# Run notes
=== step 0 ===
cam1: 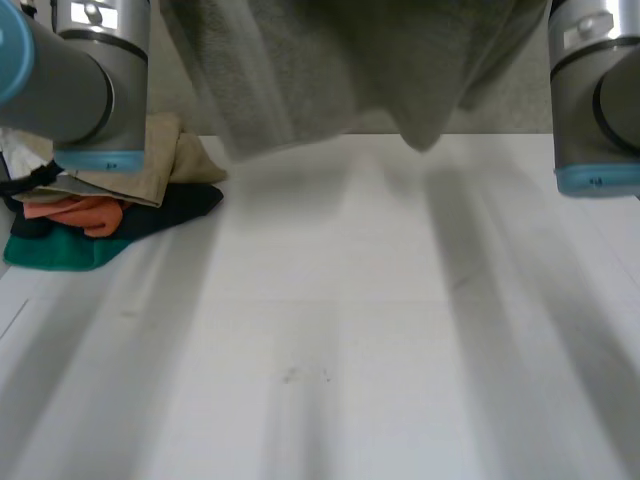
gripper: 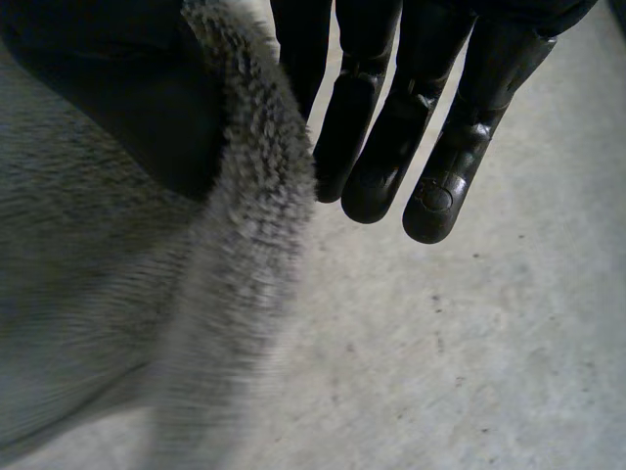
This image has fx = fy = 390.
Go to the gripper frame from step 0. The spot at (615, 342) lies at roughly 32.9 inches from the camera.
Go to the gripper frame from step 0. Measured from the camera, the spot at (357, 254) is 25.4 inches away.
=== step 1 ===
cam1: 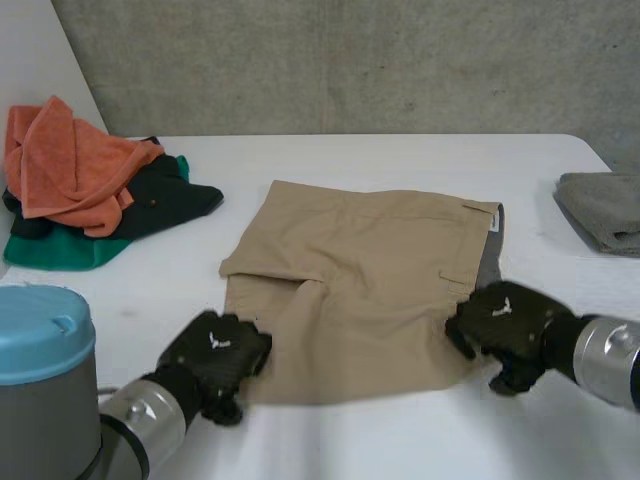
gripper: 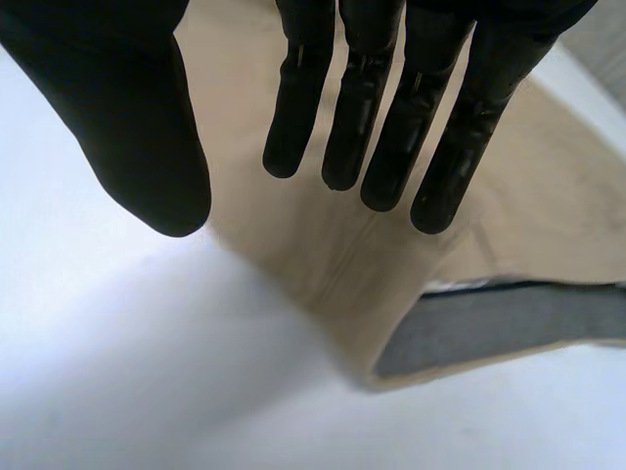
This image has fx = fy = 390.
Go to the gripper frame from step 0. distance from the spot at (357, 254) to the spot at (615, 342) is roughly 25.8 inches
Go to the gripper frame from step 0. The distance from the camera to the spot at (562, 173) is 34.2 inches.
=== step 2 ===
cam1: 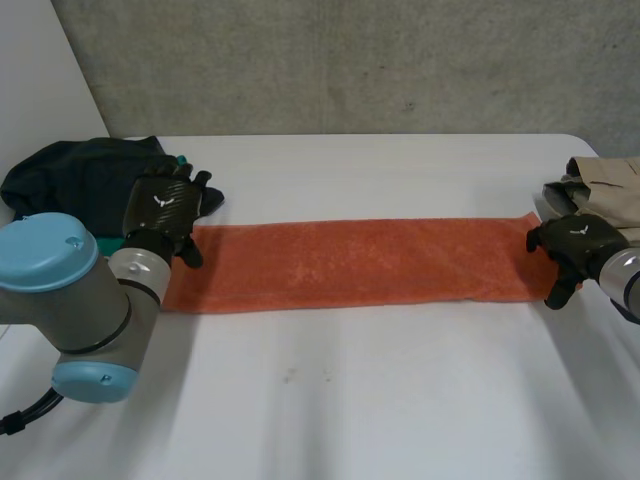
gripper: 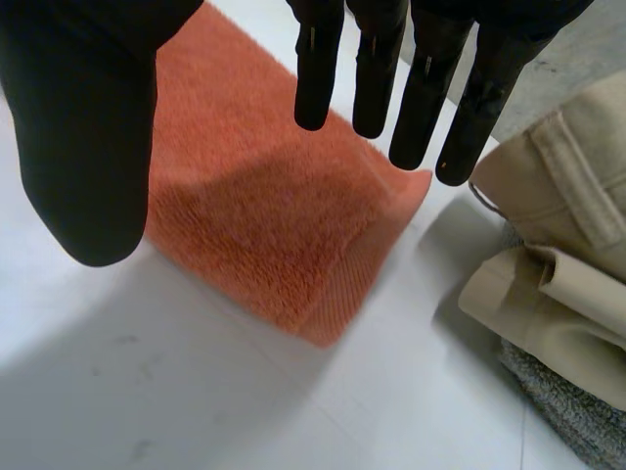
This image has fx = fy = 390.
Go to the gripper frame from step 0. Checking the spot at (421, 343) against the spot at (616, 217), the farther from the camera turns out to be the spot at (616, 217).
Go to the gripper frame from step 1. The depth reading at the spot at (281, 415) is 6.7 inches.
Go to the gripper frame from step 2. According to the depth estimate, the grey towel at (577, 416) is 7.2 inches from the camera.
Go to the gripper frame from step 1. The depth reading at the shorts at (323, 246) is 8.5 inches.
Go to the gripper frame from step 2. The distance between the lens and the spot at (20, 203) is 5.4 inches.
